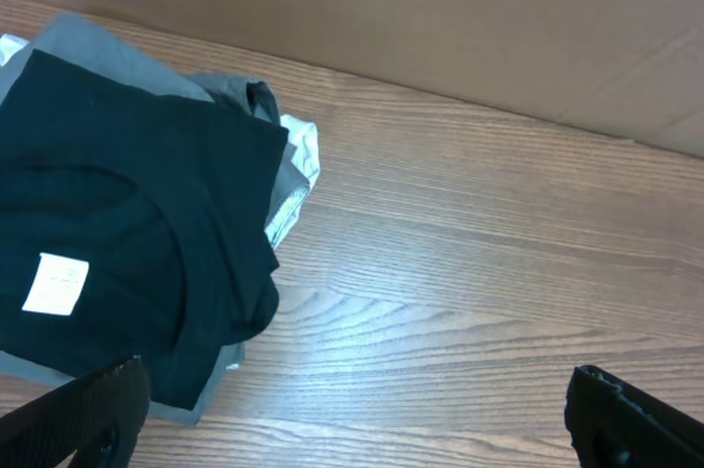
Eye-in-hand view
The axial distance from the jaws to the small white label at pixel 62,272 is 0.155 meters.
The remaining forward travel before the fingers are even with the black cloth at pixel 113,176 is 0.205 meters.
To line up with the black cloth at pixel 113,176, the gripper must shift left.
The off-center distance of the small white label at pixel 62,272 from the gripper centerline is 0.181 meters left.
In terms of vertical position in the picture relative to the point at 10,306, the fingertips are further down.
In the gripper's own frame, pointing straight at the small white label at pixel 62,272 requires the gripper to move down.
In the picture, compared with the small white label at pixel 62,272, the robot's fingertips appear lower.
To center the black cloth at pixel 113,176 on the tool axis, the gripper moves 0.164 meters left and 0.027 meters down.
